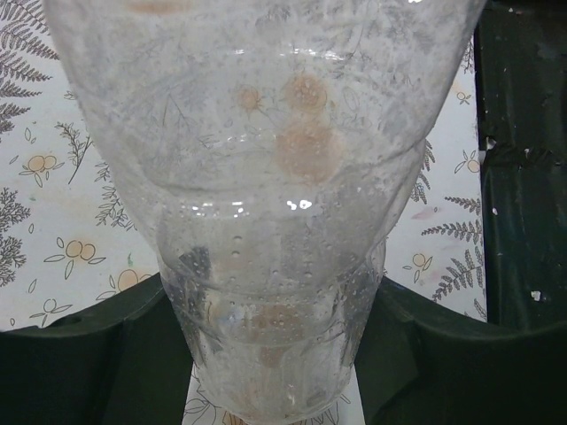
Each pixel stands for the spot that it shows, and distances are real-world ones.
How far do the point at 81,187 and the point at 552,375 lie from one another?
222 millimetres

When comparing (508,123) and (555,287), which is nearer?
(555,287)

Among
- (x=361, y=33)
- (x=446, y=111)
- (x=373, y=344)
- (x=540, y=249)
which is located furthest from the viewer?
(x=361, y=33)

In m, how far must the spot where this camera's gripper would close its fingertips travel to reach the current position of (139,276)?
0.08

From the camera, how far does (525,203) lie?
0.21m

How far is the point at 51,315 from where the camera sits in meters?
0.18

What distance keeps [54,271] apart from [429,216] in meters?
0.21

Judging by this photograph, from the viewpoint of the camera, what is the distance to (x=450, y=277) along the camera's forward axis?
0.19 m

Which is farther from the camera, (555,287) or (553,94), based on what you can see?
(553,94)

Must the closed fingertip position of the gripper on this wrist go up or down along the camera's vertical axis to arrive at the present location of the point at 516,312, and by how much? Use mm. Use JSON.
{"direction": "down", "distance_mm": 36}

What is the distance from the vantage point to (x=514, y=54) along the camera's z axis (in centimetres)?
24.9

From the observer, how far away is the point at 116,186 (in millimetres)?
204

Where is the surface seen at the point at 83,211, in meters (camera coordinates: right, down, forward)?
(-0.111, -0.003, 0.199)

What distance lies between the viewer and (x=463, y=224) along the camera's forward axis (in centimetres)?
20.4

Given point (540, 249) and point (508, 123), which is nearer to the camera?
point (540, 249)

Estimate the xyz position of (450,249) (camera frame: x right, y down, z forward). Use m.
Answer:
(0.100, 0.019, 0.199)

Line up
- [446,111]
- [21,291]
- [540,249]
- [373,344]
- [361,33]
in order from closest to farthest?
[373,344] → [21,291] → [540,249] → [446,111] → [361,33]

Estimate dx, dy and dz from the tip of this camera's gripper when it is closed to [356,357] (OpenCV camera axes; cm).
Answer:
(2.9, 3.1, -2.9)

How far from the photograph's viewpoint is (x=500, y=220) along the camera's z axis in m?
0.21

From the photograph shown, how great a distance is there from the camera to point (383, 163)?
0.721ft

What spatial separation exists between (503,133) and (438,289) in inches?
4.67

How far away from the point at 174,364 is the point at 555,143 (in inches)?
10.36

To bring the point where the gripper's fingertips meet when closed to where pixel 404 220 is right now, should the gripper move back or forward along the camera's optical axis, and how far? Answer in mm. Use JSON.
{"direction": "forward", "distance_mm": 54}

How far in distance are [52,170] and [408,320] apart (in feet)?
0.70

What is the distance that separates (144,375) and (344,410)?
124mm

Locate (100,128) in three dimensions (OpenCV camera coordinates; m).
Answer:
(-0.108, -0.053, 0.211)

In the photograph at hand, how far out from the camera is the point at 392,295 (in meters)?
0.09
